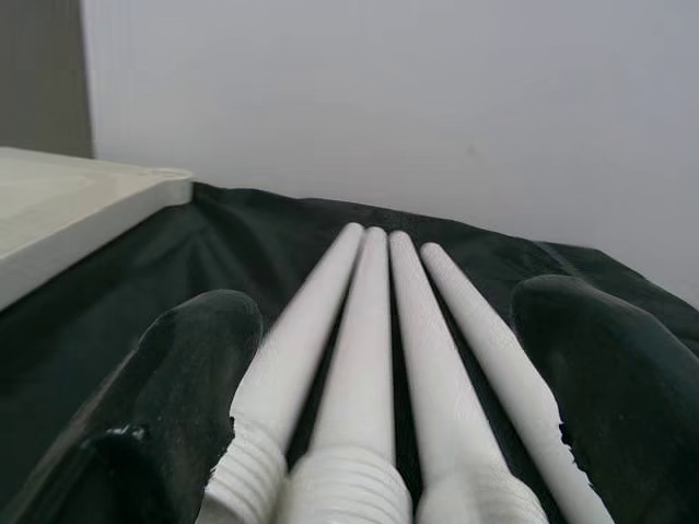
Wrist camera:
- sensor-to-pixel x=92, y=271 distance: 35 centimetres
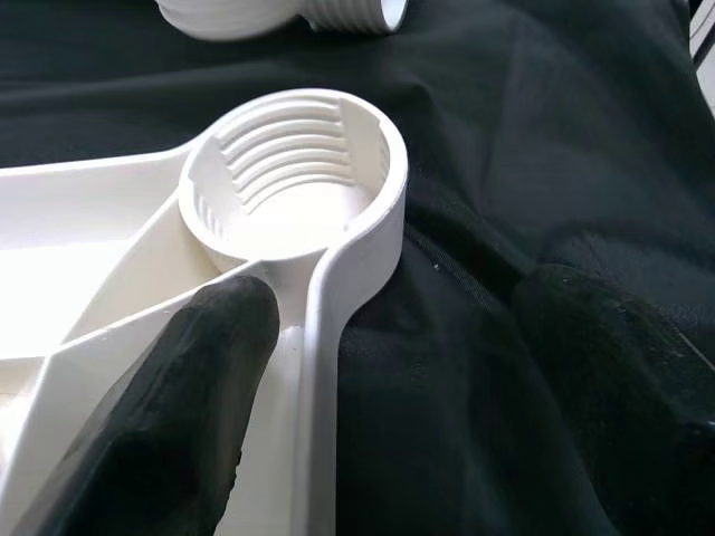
- sensor-to-pixel x=307, y=463 distance: 8 centimetres
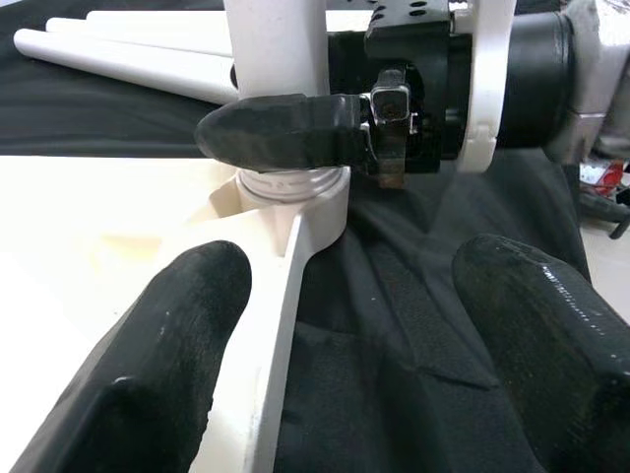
- sensor-to-pixel x=305, y=145 distance: 14 centimetres
